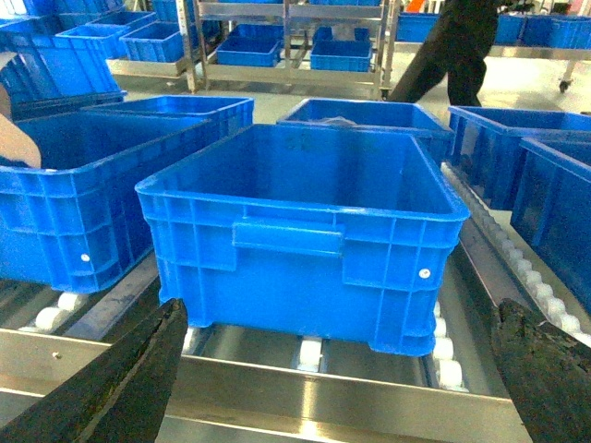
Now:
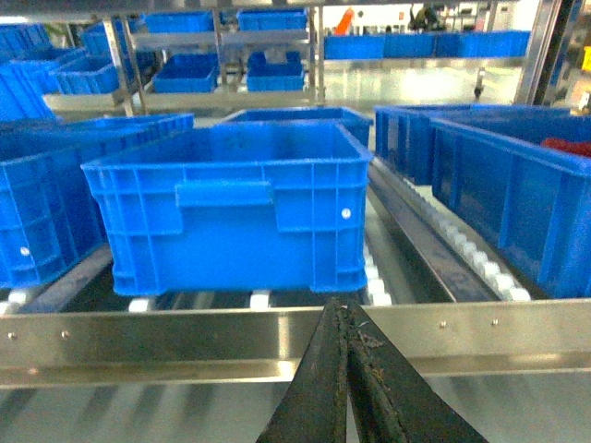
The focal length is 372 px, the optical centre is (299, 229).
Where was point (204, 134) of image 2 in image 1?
[265, 132]
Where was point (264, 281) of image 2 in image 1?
[318, 329]
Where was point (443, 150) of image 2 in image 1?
[533, 176]
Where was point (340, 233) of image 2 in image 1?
[414, 294]
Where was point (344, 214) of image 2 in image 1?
[423, 274]
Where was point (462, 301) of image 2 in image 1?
hidden
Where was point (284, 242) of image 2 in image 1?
[347, 294]
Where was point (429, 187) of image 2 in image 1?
[508, 214]
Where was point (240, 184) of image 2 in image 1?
[307, 232]
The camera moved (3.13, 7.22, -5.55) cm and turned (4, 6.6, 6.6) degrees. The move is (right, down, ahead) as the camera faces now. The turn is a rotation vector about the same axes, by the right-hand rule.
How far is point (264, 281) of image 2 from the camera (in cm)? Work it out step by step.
In image 1: (318, 329)
Lens distortion: small
Corrected for the turn = (318, 329) rotated by (-4, -6.6, -6.6) degrees = (288, 357)
Shift in y = 357 - 281 = 76 px
Pixels from centre = 357 - 229 = 128 px
Depth = (focal length * move down - pixels from centre * move ahead) / shift = (372 * 7.22 - 128 * (-5.55)) / 76 = (2685.84 - (-710.4)) / 76 = 3396.24 / 76 = 44.7 cm
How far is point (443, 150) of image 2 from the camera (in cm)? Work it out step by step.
In image 1: (533, 176)
Lens distortion: small
Corrected for the turn = (533, 176) rotated by (-4, -6.6, -6.6) degrees = (470, 182)
Shift in y = 182 - 150 = 32 px
Pixels from centre = 182 - 229 = -47 px
Depth = (focal length * move down - pixels from centre * move ahead) / shift = (372 * 7.22 - (-47) * (-5.55)) / 32 = (2685.84 - 260.85) / 32 = 2424.99 / 32 = 75.8 cm
